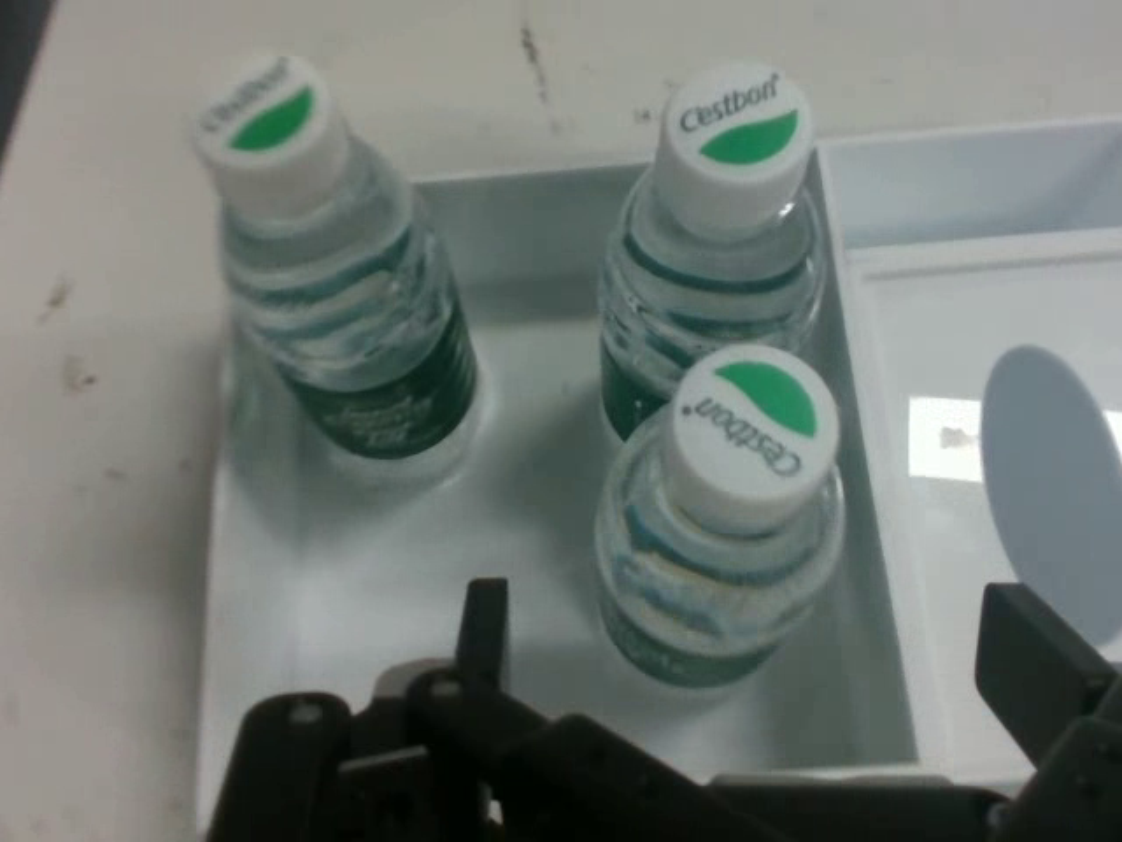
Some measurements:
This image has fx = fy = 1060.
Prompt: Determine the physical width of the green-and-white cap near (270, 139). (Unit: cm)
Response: 3.0

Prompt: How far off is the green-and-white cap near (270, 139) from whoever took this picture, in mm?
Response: 229

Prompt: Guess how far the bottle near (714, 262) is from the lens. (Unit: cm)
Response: 25.9

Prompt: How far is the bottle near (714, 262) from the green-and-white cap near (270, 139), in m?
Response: 0.106

